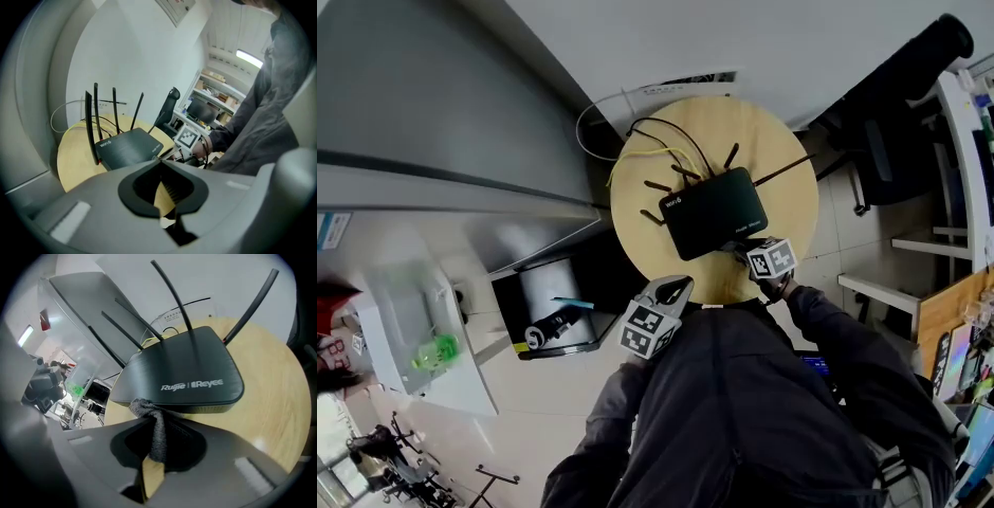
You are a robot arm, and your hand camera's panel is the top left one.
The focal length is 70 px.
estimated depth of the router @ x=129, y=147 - 254 millimetres
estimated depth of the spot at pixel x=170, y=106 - 1192 millimetres
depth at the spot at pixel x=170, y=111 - 1247 millimetres
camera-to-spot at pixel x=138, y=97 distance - 580 millimetres
